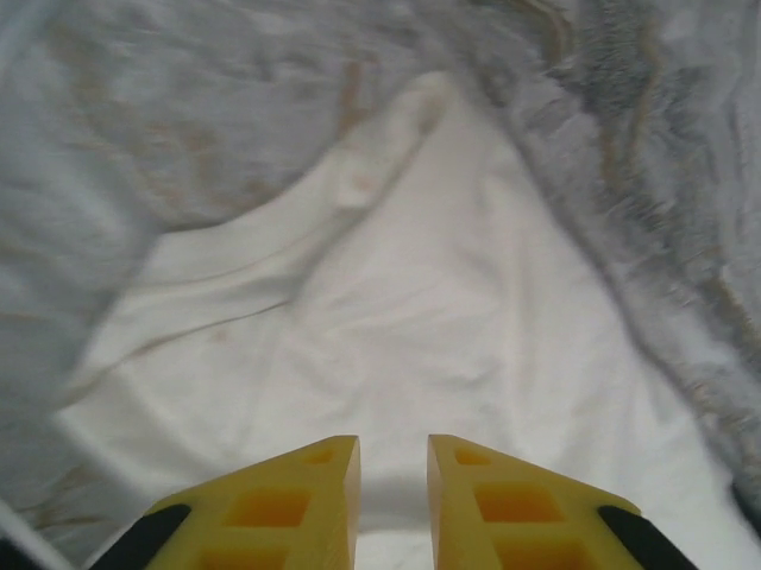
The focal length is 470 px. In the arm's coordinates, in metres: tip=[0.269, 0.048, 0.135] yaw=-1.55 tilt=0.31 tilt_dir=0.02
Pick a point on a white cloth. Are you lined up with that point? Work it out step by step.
White cloth: pixel (406, 299)
Spot straight below the gripper: (392, 325)
Error right in the image ≈ 0.006 m
Error up in the image ≈ 0.012 m
Image right, in the arm's axes = (cos(yaw), sin(yaw)) = (cos(-1.55), sin(-1.55)) = (0.021, -1.000)
Image up, in the arm's axes = (-sin(yaw), cos(yaw)) = (1.000, 0.021)
Move = error right * image right + error up * image up = 0.006 * (0.021, -1.000) + 0.012 * (1.000, 0.021) = (0.012, -0.006) m
Goal = tip + move = (0.269, 0.048) + (0.012, -0.006) = (0.281, 0.042) m
Distance to move = sqrt(0.012^2 + (-0.006)^2) = 0.013 m
Lined up (within 0.02 m)? 0.013 < 0.02, so yes
